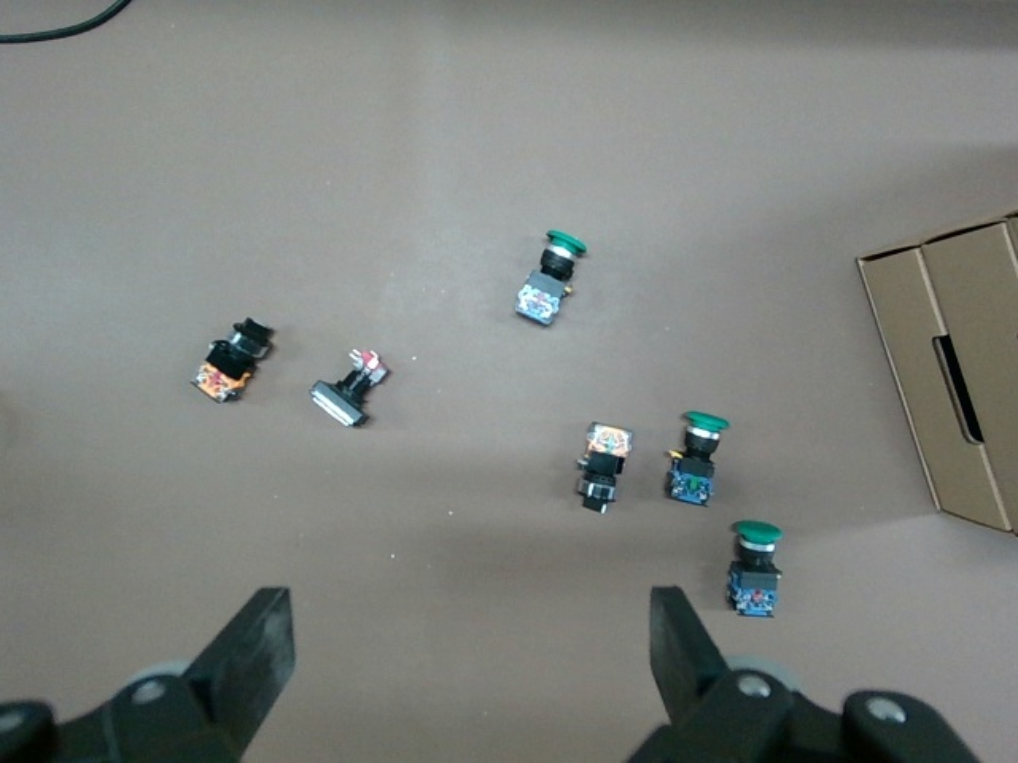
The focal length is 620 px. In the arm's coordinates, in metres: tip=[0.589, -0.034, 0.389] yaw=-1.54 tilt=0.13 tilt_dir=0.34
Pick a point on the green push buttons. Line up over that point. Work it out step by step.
Green push buttons: pixel (756, 571)
Spot straight below the gripper: (515, 452)
Offset right in the picture ≈ 0.210 m
Offset up in the picture ≈ -0.104 m
Picture right, in the arm's axes = (cos(yaw), sin(yaw)) = (cos(-1.54), sin(-1.54)) = (0.031, -1.000)
Picture up, in the arm's axes = (-sin(yaw), cos(yaw)) = (1.000, 0.031)
Move = offset right × picture right + offset up × picture up = 0.210 × (0.031, -1.000) + (-0.104) × (1.000, 0.031) = (-0.097, -0.213) m
Goal = tip + move = (0.589, -0.034) + (-0.097, -0.213) = (0.492, -0.247) m
Length of the move = √((-0.097)² + (-0.213)²) = 0.234 m
Lined up to begin with (within 0.02 m)? 0.234 ≥ 0.02, so no
